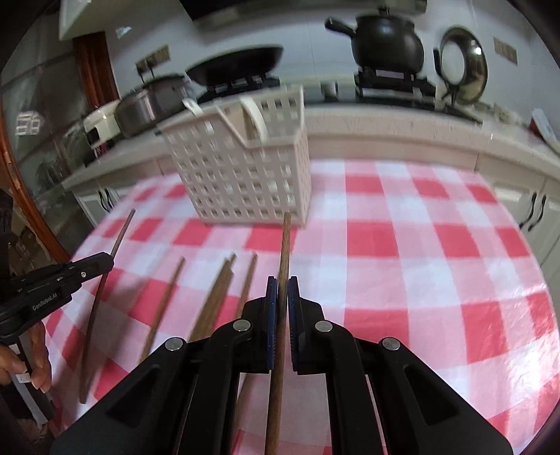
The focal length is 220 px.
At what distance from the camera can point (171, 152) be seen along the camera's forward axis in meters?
0.21

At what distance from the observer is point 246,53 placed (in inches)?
16.00

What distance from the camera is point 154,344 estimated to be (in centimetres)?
16.0

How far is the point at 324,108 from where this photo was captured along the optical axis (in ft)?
1.09

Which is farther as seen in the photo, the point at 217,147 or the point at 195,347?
the point at 217,147

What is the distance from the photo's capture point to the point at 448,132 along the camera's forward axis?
254 mm

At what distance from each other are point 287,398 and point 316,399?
0.02m

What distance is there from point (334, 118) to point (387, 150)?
11.3cm

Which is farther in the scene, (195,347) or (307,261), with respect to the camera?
(307,261)

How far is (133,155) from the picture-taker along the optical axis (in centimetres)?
43.7

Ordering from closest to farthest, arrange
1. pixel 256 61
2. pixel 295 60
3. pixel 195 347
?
pixel 195 347, pixel 256 61, pixel 295 60

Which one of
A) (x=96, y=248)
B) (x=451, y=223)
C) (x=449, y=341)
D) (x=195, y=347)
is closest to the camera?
(x=195, y=347)

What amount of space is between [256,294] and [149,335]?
11.9cm

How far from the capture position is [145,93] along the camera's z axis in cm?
54.8

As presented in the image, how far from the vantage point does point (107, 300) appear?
0.21 meters

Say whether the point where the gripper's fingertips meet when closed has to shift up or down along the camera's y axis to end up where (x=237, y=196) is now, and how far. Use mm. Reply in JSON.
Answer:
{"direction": "up", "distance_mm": 76}

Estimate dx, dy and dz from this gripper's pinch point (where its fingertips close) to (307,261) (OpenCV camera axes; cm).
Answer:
(2.5, -0.7, 8.4)

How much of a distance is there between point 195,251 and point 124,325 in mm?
130

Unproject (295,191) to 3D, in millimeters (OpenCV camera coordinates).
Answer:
(14, -41, 215)

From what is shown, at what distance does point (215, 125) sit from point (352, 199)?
0.20 m

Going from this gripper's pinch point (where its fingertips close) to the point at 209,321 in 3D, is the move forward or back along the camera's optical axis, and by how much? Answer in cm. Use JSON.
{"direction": "forward", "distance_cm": 4.5}

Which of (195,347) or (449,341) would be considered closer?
(195,347)

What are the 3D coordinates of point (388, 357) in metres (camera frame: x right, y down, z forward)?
(0.034, 0.040, 0.054)

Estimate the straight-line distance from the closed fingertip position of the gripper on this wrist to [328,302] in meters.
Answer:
0.07

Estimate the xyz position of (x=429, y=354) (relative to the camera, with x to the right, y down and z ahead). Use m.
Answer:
(0.116, 0.096, 0.119)

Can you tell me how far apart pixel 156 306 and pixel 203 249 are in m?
0.09

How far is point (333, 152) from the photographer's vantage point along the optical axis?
35.9 cm
